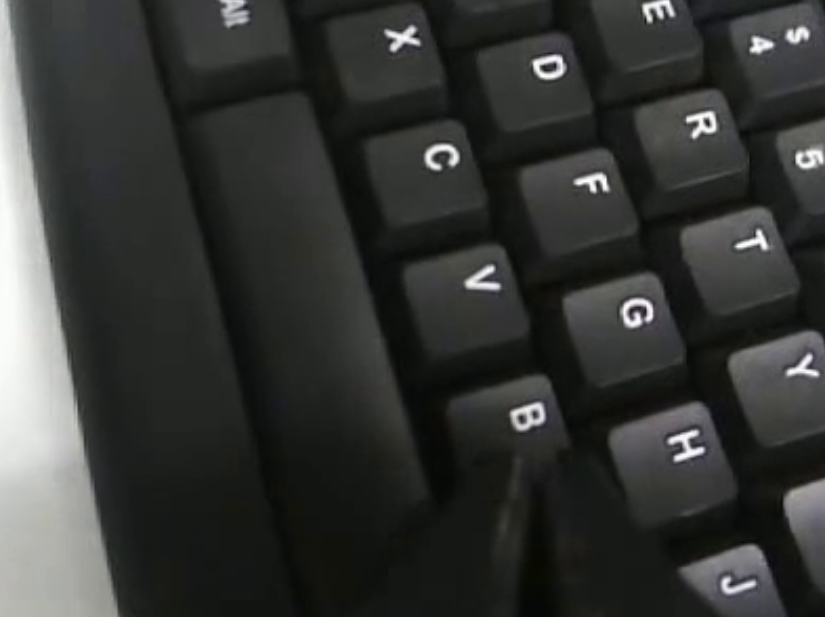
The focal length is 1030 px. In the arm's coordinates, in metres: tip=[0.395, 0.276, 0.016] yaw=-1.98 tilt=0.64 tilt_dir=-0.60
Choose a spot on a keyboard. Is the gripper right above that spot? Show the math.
Keyboard: pixel (460, 147)
Where the gripper would land: (525, 579)
Offset right in the image ≈ -0.009 m
Offset up in the image ≈ 0.057 m
Image right, in the arm's axes = (cos(yaw), sin(yaw)) = (cos(-1.98), sin(-1.98)) = (-0.398, -0.917)
Image up, in the arm's axes = (-sin(yaw), cos(yaw)) = (0.917, -0.398)
Move = offset right × image right + offset up × image up = -0.009 × (-0.398, -0.917) + 0.057 × (0.917, -0.398) = (0.056, -0.014) m
Goal = tip + move = (0.395, 0.276) + (0.056, -0.014) = (0.451, 0.262) m
Distance to move = √(0.056² + (-0.014)²) = 0.058 m
Lined up (within 0.02 m)? 0.058 ≥ 0.02, so no
